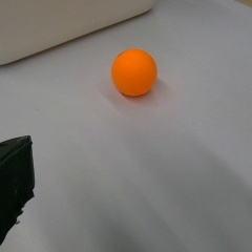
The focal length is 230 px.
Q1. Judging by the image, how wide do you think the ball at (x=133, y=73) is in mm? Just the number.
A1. 38

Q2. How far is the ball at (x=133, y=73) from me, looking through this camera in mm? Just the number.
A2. 185

